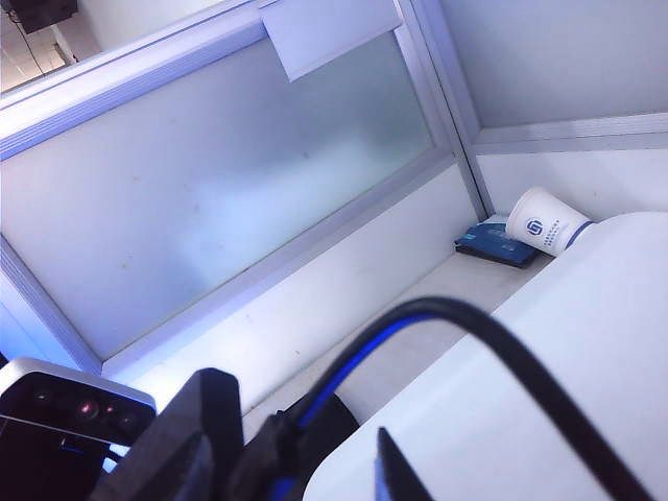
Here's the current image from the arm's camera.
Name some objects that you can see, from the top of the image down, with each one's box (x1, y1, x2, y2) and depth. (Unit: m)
white paper cup: [506, 187, 593, 256]; 0.587 m
white rounded panel: [305, 213, 668, 501]; 0.423 m
blue packet: [455, 217, 539, 268]; 0.688 m
silver depth camera: [0, 358, 156, 501]; 0.210 m

